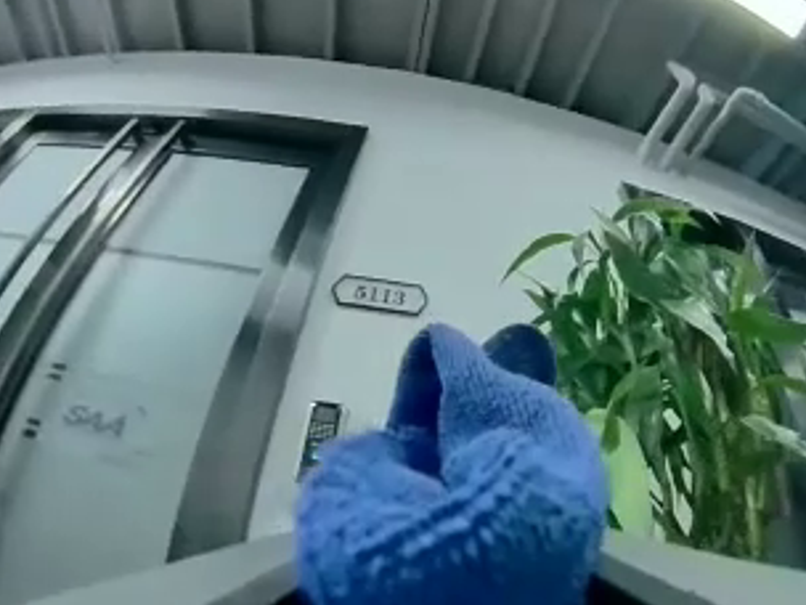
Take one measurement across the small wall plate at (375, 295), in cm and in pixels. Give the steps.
Physical size ≈ 27.5 cm
Opposite edges: (332, 290), (429, 302)
Size in the image = √((429 - 332)² + (302 - 290)²) = 98 px
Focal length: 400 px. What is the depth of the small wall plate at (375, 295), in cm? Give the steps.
Depth = focal length · physical size / size in the image = 400 · 27.5 / 98 = 112.2 cm
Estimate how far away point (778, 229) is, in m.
1.932
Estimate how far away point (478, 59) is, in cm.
189.7
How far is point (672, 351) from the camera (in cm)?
49.3
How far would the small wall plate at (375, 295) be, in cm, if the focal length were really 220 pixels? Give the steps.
Depth = focal length · physical size / size in the image = 220 · 27.5 / 98 = 61.7 cm
